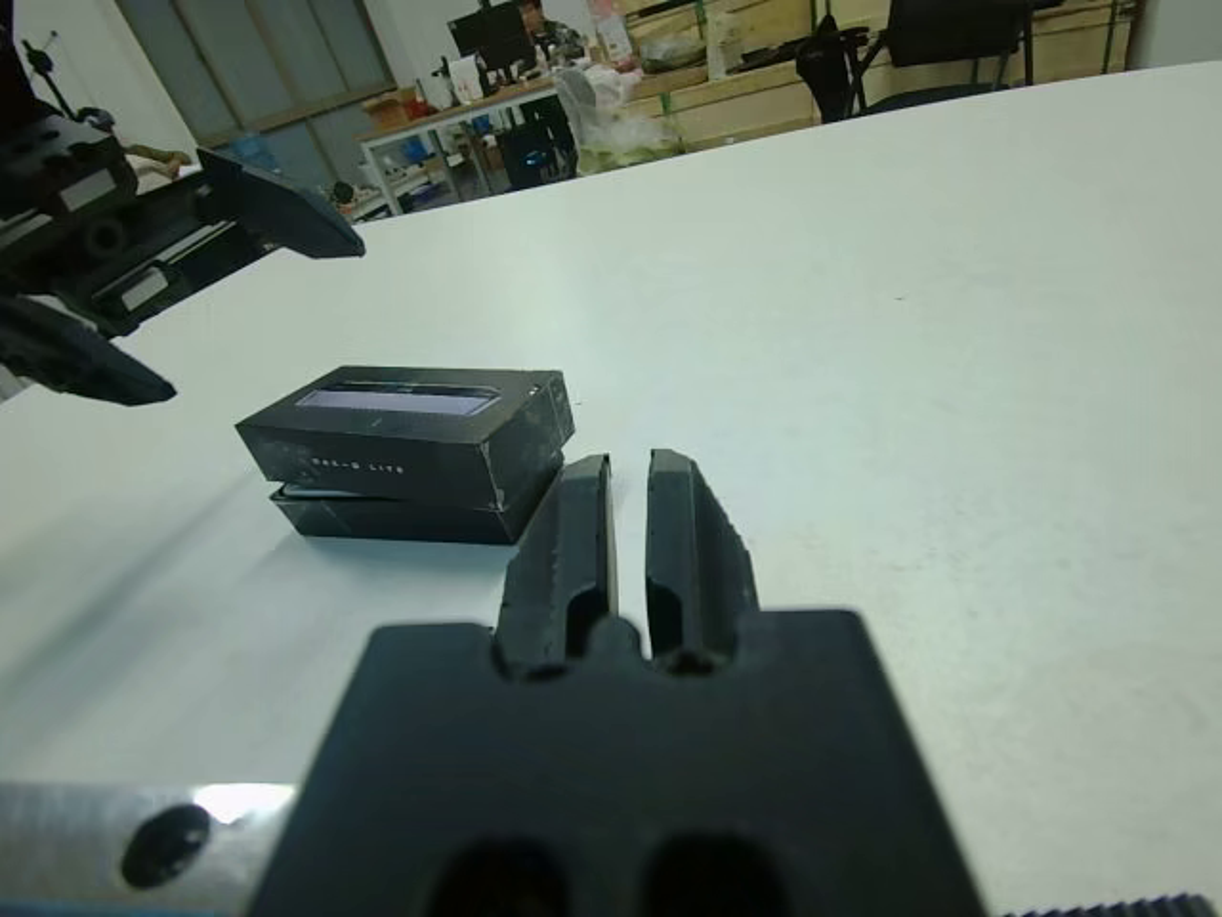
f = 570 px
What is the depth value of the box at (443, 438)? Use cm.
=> about 17.9 cm
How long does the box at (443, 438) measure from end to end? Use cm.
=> about 11.7 cm
